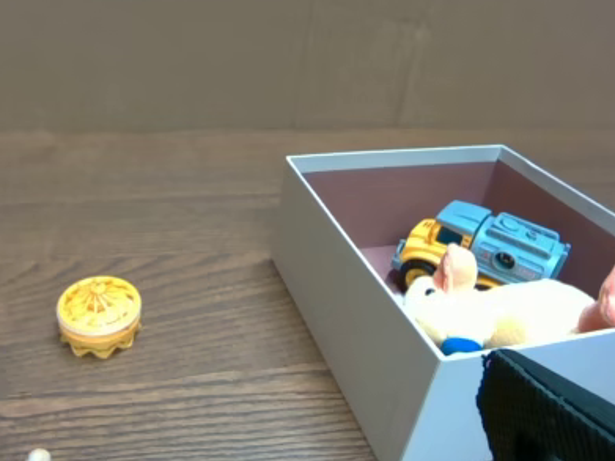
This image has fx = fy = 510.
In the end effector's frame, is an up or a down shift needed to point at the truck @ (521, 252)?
Down.

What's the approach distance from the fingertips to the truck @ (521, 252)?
207 mm.

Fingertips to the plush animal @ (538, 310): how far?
260 mm.

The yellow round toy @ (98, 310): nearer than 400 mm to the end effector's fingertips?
Yep.

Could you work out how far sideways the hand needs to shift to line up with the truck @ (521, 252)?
Right: 186 mm.

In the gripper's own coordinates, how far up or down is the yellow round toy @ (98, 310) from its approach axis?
Down: 133 mm.

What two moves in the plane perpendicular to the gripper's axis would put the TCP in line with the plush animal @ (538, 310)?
Right: 173 mm / down: 117 mm.

